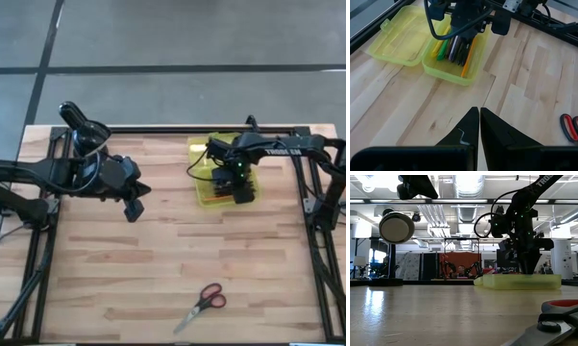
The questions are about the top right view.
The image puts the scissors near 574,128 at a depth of 37.9 cm.
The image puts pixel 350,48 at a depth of 38.8 cm.
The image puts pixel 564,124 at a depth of 37.8 cm.
